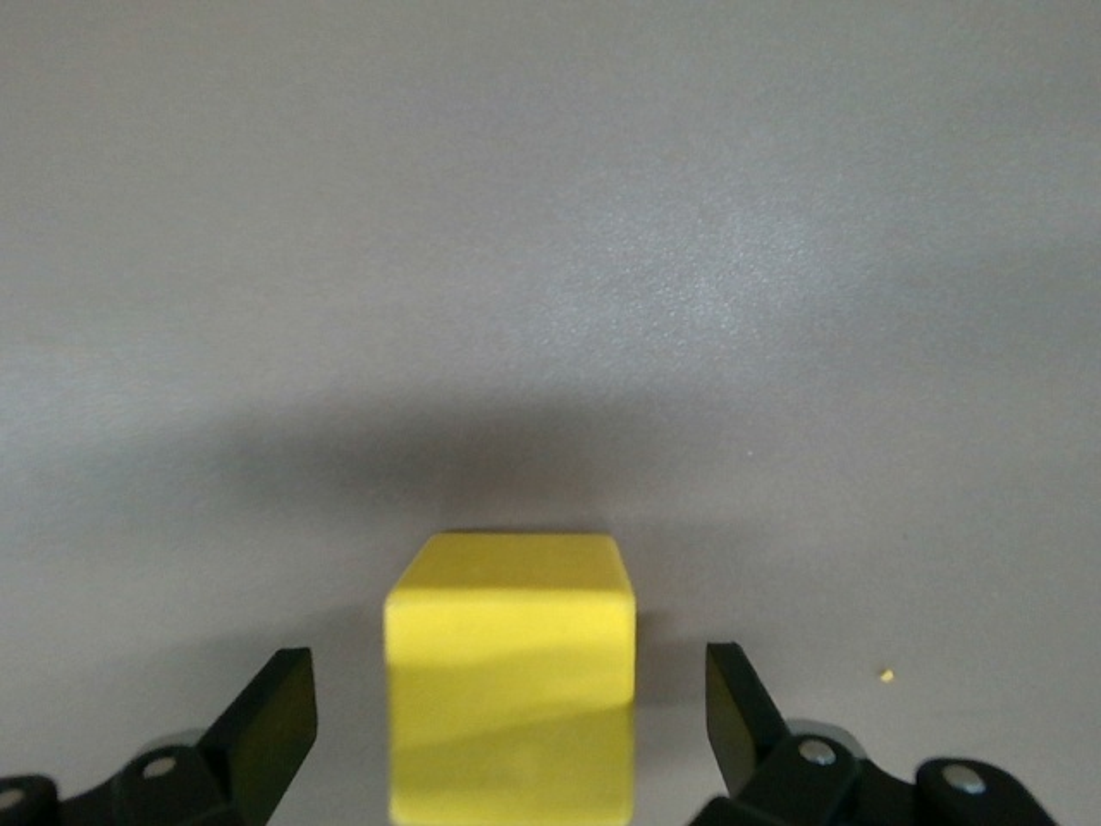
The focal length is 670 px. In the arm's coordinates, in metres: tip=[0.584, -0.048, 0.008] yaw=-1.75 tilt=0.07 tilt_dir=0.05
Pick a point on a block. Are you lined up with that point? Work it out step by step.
Block: pixel (511, 665)
Spot straight below the gripper: (510, 658)
Error right in the image ≈ 0.002 m
Error up in the image ≈ 0.011 m
Image right, in the arm's axes = (cos(yaw), sin(yaw)) = (cos(-1.75), sin(-1.75)) = (-0.178, -0.984)
Image up, in the arm's axes = (-sin(yaw), cos(yaw)) = (0.984, -0.178)
Move = error right × image right + error up × image up = 0.002 × (-0.178, -0.984) + 0.011 × (0.984, -0.178) = (0.010, -0.004) m
Goal = tip + move = (0.584, -0.048) + (0.010, -0.004) = (0.594, -0.052) m
Distance to move = √(0.010² + (-0.004)²) = 0.011 m
Lined up (within 0.02 m)? 0.011 < 0.02, so yes
